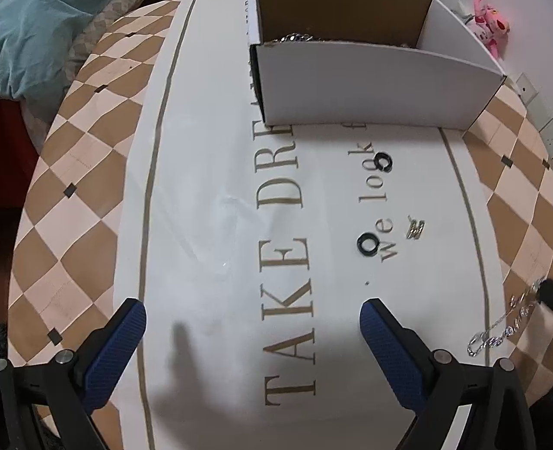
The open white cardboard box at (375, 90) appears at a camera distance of 5.7 in.
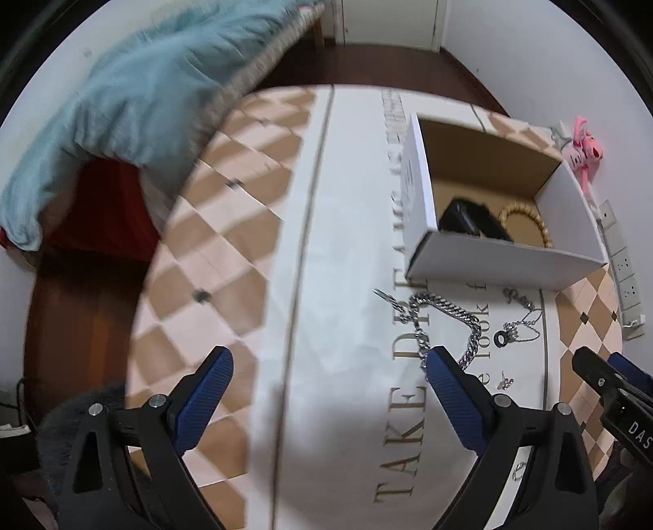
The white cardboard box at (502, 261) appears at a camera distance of 5.4 in.
